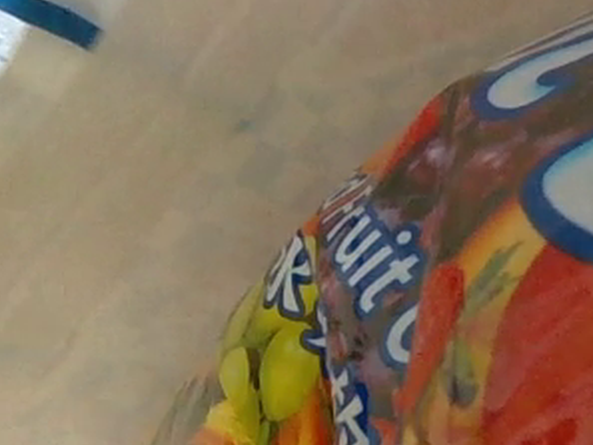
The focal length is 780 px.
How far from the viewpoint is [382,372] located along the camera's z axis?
72 millimetres

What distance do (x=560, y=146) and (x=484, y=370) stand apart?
0.076 feet

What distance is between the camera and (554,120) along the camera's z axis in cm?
7.3

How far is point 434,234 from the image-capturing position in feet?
0.248

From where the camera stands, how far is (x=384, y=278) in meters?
0.081

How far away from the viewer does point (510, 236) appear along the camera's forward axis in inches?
2.52

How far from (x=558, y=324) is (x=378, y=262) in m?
0.031

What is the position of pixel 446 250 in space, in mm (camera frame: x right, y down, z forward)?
(14, 3, 71)

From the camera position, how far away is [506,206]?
67 millimetres

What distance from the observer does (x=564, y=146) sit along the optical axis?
0.225 ft

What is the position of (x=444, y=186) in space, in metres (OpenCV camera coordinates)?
(0.015, -0.004, 0.079)

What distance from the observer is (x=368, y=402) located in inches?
2.83

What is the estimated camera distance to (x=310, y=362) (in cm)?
9.6

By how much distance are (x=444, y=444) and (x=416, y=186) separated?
0.035 meters

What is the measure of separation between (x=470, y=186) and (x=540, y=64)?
18 millimetres

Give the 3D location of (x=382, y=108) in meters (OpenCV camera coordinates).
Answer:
(0.022, -0.028, 0.201)
